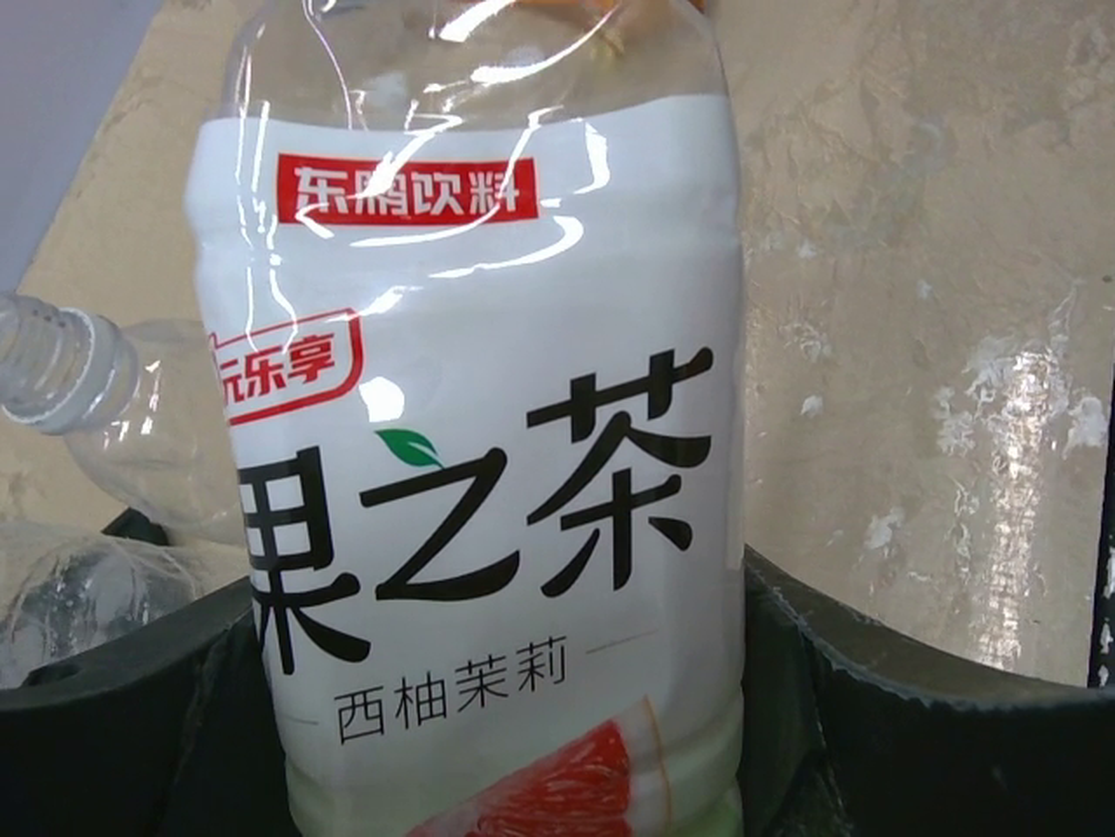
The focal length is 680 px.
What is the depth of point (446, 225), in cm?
7.0
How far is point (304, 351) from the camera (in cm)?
7.1
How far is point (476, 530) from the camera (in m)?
0.076
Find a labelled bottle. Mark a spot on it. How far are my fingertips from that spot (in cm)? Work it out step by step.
Where the fingertips would meet: at (531, 536), depth ≈ 14.8 cm
Labelled bottle: at (462, 208), depth ≈ 7.0 cm
Ahead = object depth - fingertip depth = 7.0 - 14.8 = -7.8 cm
Right of the fingertips ≈ -0.3 cm
Down from the fingertips ≈ -4.7 cm
Straight-line distance = sqrt(ahead^2 + right^2 + down^2) = sqrt((-7.8)^2 + (-0.3)^2 + (-4.7)^2) = 9.1 cm
